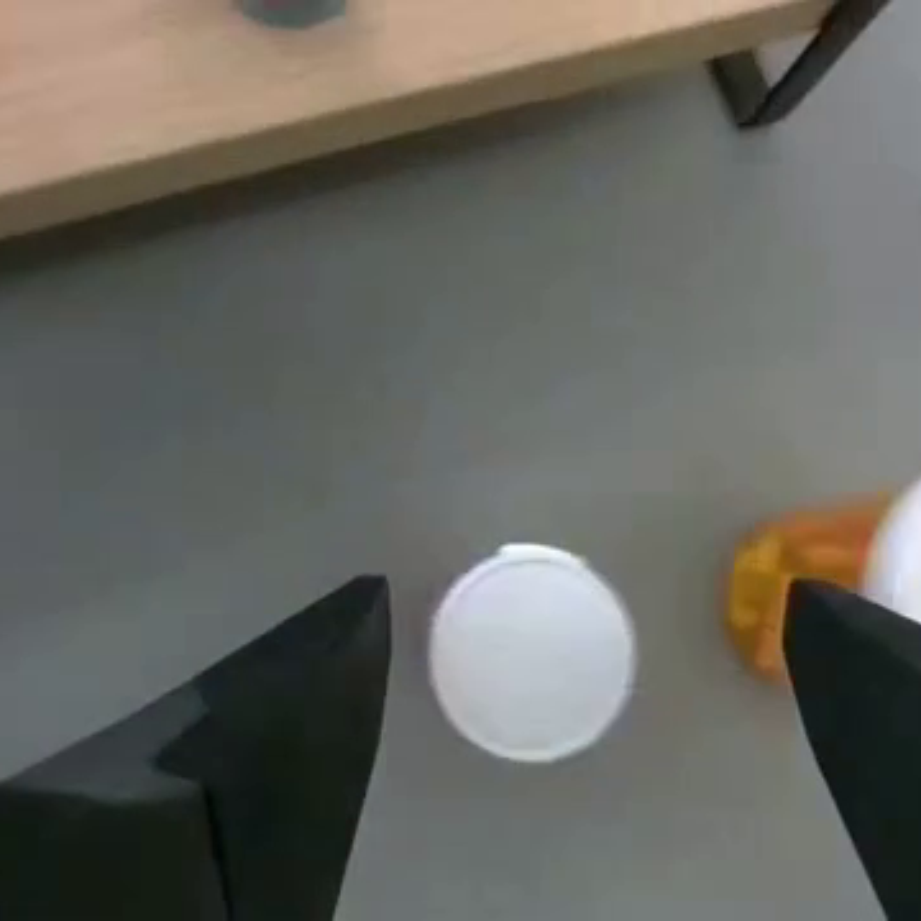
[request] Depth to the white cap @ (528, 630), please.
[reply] 11.1 centimetres
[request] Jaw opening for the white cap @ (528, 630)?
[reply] 2.8 centimetres
